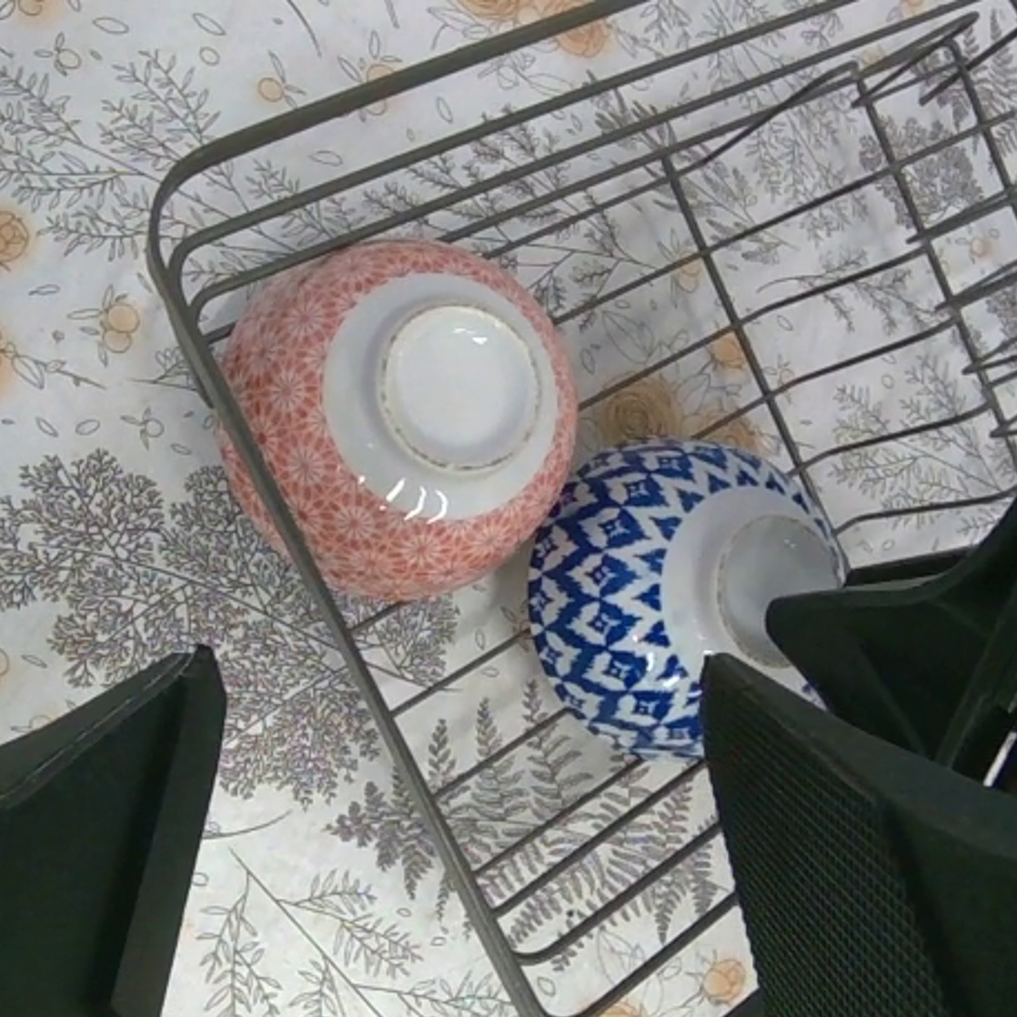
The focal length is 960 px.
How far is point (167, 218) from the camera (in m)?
0.315
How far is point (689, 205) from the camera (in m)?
0.371
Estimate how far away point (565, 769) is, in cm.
35.3
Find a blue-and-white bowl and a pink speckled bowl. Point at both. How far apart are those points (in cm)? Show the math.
Blue-and-white bowl: at (682, 538), depth ≈ 29.3 cm
Pink speckled bowl: at (396, 356), depth ≈ 25.4 cm
Gap across the image ≈ 9.8 cm
Depth gap = 29.3 - 25.4 = 3.9 cm
Total distance = sqrt(gap across the image^2 + depth gap^2) = sqrt(9.8^2 + 3.9^2) = 10.5 cm
